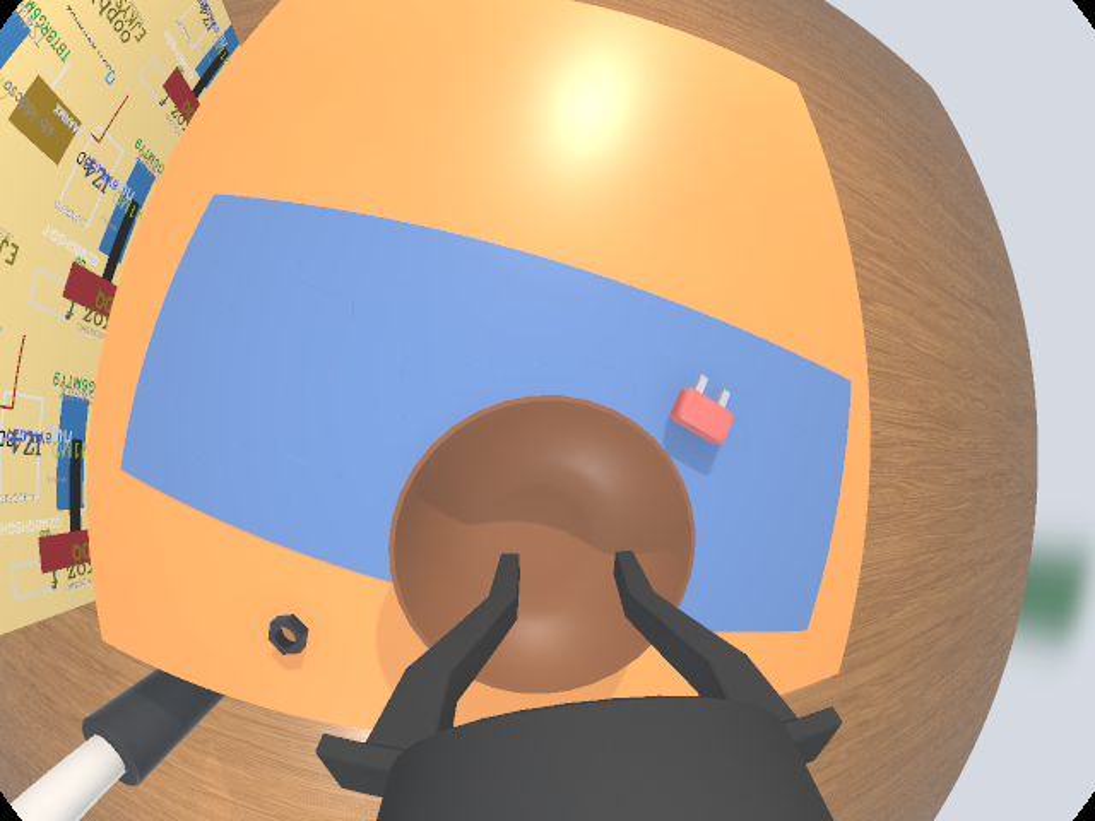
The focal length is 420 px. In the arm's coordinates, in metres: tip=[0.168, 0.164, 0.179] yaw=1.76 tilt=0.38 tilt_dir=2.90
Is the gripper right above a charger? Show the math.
Charger: at (704, 413)
Going straight down, the gripper lands at: (523, 516)
Error right in the picture ≈ 0.125 m
Error up in the picture ≈ 0.067 m
Picture right, in the arm's axes = (cos(yaw), sin(yaw)) = (cos(1.76), sin(1.76)) = (-0.188, 0.982)
Picture up, in the arm's axes = (-sin(yaw), cos(yaw)) = (-0.982, -0.188)
Move = error right × picture right + error up × picture up = 0.125 × (-0.188, 0.982) + 0.067 × (-0.982, -0.188) = (-0.089, 0.110) m
Goal = tip + move = (0.168, 0.164) + (-0.089, 0.110) = (0.079, 0.274) m
Distance to move = √((-0.089)² + 0.110²) = 0.141 m
Lined up (within 0.02 m)? 0.141 ≥ 0.02, so no
